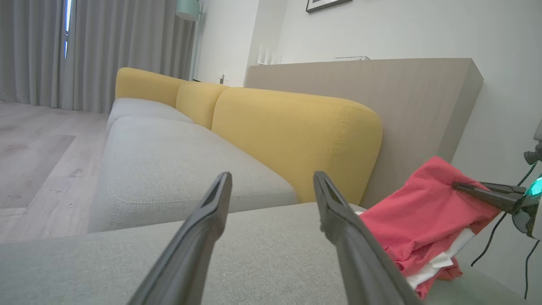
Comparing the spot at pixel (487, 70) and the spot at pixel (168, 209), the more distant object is the spot at pixel (487, 70).
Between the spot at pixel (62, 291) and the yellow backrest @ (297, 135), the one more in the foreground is the spot at pixel (62, 291).
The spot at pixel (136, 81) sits 220.1 centimetres from the camera.
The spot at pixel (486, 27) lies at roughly 76.9 centimetres from the camera.
